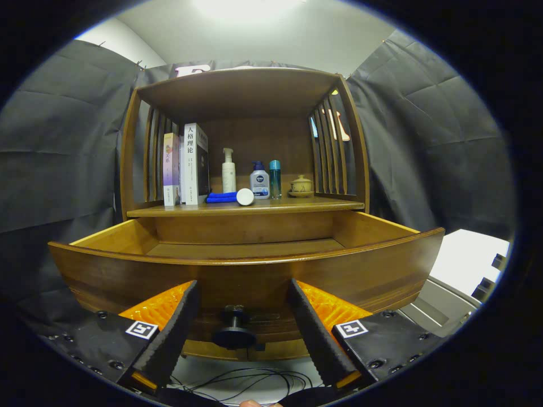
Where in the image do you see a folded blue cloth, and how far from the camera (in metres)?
(221, 195), 0.517 metres

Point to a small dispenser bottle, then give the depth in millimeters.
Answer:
(259,181), 579 millimeters

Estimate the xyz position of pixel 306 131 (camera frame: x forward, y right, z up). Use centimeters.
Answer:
(69.5, 15.1, 33.5)

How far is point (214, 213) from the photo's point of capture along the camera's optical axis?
33.8 cm

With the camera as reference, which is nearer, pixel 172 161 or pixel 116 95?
pixel 172 161

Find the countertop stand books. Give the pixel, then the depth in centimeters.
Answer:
(186,164), 45.8 centimeters

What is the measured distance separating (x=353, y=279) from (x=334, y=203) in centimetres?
26.5

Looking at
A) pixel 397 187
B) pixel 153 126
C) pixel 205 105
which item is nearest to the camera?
pixel 153 126

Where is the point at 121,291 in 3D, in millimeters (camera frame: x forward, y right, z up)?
(122, -150, -104)

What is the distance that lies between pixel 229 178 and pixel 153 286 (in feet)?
1.590

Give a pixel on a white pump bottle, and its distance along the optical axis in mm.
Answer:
(228, 170), 575 mm

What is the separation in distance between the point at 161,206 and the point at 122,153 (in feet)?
0.646

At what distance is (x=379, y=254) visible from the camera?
156 millimetres

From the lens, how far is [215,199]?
505 mm

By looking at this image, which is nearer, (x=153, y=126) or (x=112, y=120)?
(x=153, y=126)

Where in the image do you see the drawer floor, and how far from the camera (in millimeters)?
(242, 249), 434 millimeters

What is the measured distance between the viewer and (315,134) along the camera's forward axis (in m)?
0.671

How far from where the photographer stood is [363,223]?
0.339 m

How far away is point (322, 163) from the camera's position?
23.62 inches

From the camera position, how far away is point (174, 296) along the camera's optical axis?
0.104 meters

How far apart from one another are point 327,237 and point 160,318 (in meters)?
0.476

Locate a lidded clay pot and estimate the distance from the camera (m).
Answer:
(301,185), 0.600 m

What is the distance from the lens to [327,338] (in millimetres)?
63
